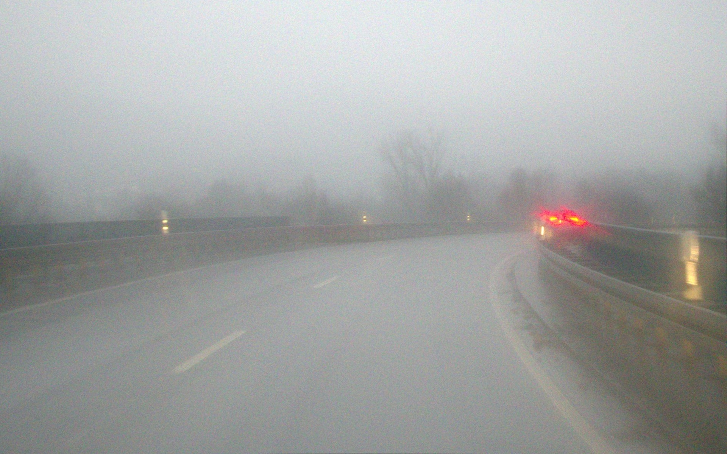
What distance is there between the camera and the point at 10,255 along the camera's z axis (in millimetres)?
23607

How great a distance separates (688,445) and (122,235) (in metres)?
23.3

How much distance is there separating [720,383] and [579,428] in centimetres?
168

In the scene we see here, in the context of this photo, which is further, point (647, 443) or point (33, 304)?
point (33, 304)

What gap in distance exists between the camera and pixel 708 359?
38.8 ft

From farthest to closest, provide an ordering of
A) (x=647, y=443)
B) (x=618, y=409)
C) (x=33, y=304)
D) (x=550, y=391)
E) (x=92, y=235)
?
(x=92, y=235), (x=33, y=304), (x=550, y=391), (x=618, y=409), (x=647, y=443)

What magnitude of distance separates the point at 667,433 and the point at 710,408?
1622 millimetres

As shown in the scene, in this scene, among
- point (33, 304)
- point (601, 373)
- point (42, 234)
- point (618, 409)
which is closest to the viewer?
point (618, 409)

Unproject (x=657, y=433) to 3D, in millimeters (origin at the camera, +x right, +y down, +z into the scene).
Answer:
(2021, 1428, 8854)

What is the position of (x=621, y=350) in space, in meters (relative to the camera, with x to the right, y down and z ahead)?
(2.09, 1.02, 10.43)

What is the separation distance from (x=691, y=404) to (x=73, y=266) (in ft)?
52.6

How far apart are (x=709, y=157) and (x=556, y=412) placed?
240 cm

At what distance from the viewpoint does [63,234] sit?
26.5 m

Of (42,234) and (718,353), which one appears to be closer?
(718,353)

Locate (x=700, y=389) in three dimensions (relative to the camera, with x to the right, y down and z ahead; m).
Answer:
(2.70, 1.32, 10.33)

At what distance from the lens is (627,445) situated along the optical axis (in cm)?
845

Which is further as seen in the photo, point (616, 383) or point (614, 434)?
point (616, 383)

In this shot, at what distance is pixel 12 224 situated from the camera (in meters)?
24.1

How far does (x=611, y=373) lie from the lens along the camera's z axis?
11791mm

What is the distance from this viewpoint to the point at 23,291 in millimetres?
21406

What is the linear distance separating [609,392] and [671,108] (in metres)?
2.41

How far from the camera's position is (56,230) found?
2573 cm

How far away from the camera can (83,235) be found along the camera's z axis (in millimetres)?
27822
